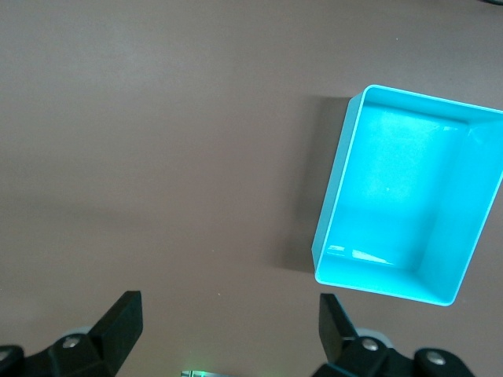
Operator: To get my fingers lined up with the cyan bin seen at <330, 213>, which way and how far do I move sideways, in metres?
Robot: 0.139 right
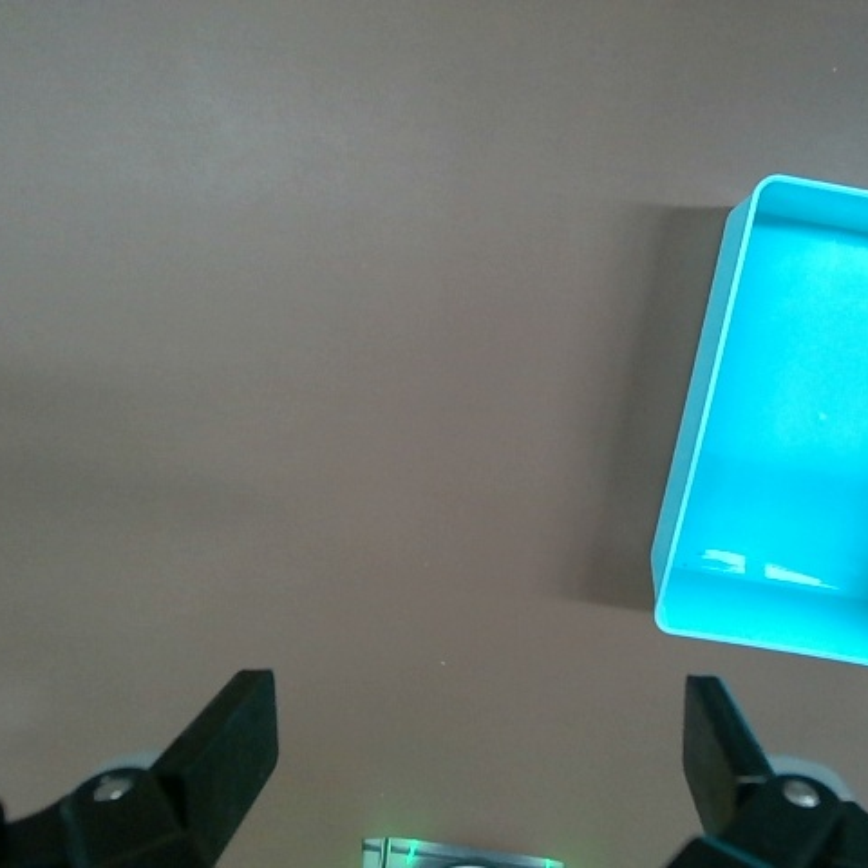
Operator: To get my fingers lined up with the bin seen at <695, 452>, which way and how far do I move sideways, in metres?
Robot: 0.125 right
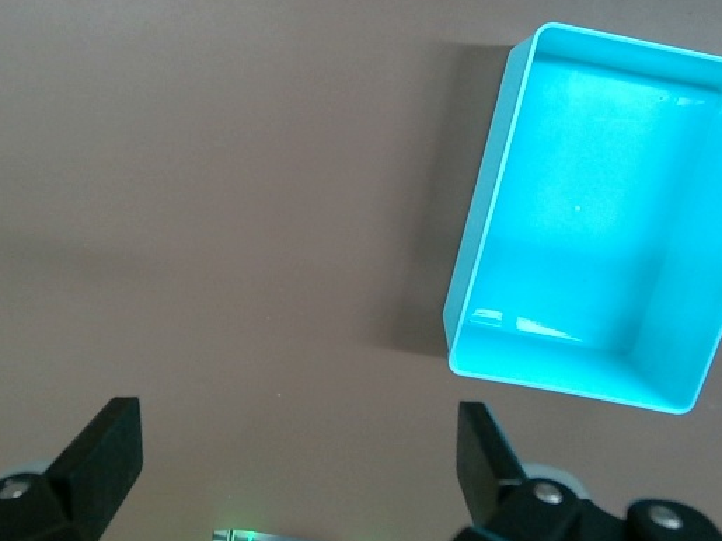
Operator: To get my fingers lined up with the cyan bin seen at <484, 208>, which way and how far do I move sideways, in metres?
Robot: 0.147 right
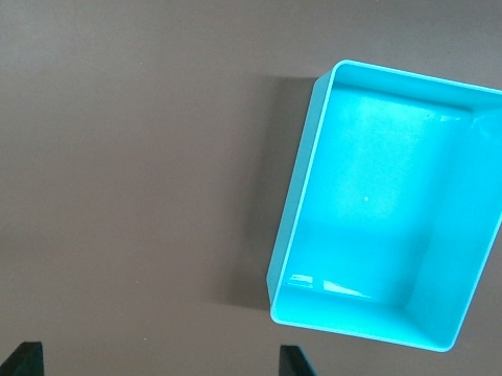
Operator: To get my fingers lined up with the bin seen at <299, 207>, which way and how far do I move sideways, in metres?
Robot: 0.141 right
